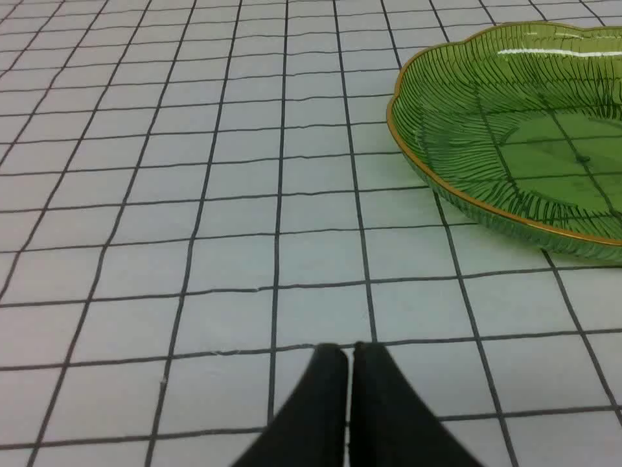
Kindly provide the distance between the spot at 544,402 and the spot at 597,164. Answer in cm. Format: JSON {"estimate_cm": 18.5}
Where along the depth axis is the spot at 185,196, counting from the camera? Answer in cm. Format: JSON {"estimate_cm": 36.3}
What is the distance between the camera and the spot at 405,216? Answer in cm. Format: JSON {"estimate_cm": 33.5}
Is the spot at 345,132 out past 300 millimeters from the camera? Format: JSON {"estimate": true}
